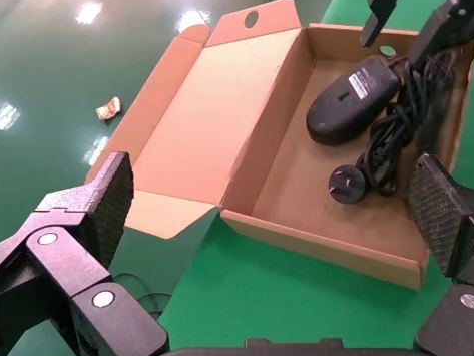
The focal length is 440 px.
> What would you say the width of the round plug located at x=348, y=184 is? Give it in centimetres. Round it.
4 centimetres
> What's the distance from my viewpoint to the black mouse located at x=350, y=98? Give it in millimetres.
419 millimetres
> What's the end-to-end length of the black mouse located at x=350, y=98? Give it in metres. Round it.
0.10 metres
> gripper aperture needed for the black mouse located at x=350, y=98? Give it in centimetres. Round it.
5 centimetres
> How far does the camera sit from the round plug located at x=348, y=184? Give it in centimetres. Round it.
40 centimetres
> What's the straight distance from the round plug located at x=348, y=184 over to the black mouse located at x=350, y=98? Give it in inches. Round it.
3 inches
